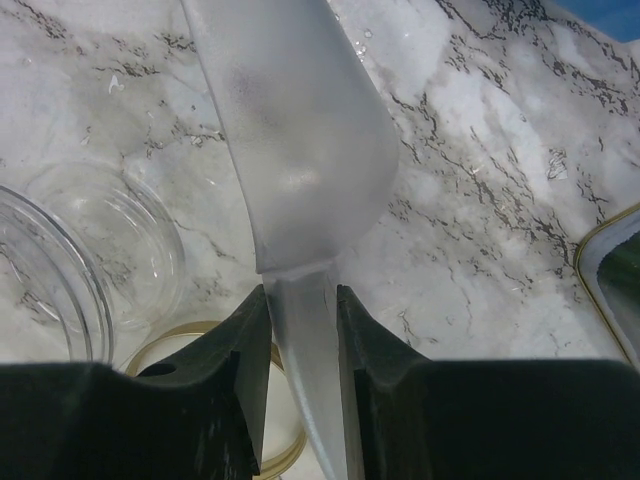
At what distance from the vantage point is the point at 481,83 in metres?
0.13

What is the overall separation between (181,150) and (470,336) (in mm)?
137

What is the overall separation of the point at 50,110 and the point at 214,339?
0.12 meters

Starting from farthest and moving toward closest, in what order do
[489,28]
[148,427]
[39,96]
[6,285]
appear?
[6,285] → [39,96] → [489,28] → [148,427]

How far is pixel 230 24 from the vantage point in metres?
0.13

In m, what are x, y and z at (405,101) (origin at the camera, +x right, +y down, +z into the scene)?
(0.028, -0.049, 0.135)

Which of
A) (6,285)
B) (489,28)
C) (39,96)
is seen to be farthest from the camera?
(6,285)

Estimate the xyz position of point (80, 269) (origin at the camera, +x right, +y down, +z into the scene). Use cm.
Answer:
(-10.5, 1.2, 16.8)

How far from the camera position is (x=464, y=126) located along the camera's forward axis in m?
0.14

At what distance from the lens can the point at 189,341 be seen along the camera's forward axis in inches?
6.80

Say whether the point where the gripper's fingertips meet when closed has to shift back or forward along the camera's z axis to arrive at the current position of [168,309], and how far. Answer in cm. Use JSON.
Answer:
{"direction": "forward", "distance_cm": 2.2}

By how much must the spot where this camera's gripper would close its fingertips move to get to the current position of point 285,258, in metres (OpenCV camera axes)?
(-0.008, -0.014, 0.000)

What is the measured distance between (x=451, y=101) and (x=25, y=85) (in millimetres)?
157

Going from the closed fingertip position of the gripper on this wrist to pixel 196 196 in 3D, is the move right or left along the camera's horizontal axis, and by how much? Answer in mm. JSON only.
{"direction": "left", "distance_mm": 44}

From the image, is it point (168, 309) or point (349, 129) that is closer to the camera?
point (349, 129)

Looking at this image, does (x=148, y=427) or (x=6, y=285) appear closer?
(x=148, y=427)

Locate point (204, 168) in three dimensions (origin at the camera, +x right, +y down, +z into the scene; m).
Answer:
(-0.045, -0.028, 0.150)

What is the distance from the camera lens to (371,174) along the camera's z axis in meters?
0.14

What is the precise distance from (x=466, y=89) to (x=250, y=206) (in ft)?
0.28

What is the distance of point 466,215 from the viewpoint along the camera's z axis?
146 millimetres

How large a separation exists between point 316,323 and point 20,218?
13.2cm

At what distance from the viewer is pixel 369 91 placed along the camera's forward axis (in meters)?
0.14

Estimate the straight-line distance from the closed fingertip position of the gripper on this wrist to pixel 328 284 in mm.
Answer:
9

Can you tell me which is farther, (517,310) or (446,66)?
(517,310)

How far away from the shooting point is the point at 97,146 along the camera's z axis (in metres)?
0.15

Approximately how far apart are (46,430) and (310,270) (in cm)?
12.1

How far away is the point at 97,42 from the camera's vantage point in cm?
13.9
